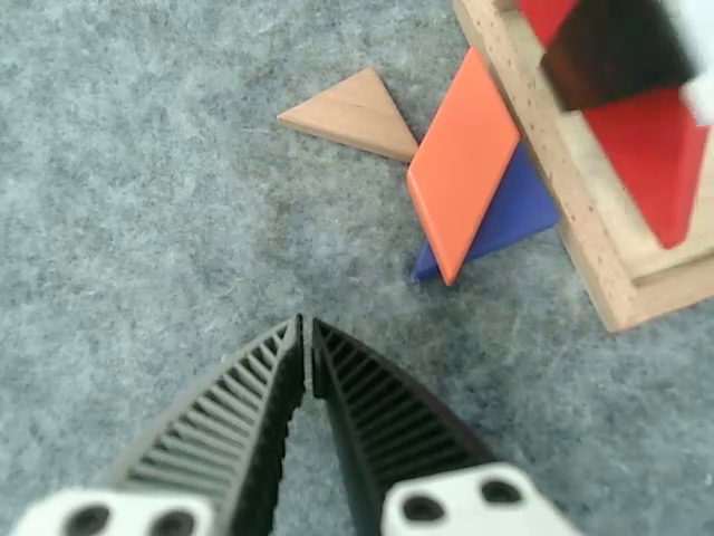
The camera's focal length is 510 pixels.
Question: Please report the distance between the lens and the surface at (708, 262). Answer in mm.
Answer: 138 mm

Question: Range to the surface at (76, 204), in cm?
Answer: 14.2 cm

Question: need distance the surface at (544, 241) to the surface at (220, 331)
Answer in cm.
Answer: 9.3 cm

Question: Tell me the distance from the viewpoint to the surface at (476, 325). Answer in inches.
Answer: 5.5 in

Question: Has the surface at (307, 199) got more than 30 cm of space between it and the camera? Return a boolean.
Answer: false

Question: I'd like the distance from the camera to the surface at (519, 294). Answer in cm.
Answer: 14.1 cm

